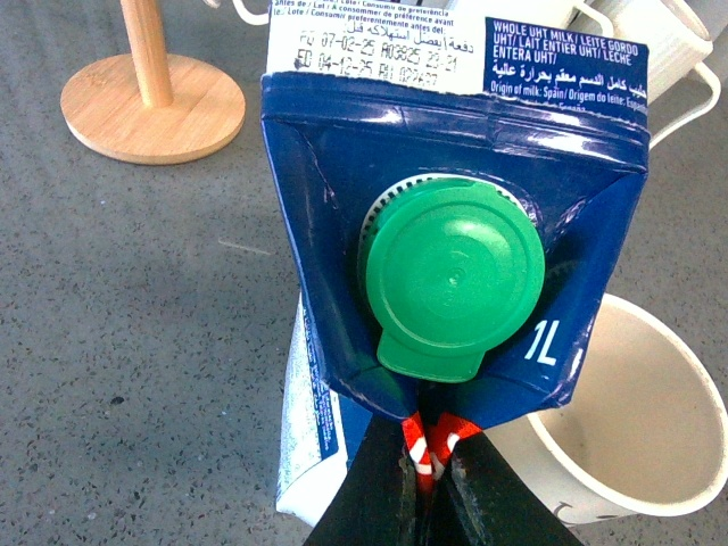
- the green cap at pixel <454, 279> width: 31mm
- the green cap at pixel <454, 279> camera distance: 77mm
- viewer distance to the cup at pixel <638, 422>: 220mm
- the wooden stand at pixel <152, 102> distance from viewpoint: 335mm
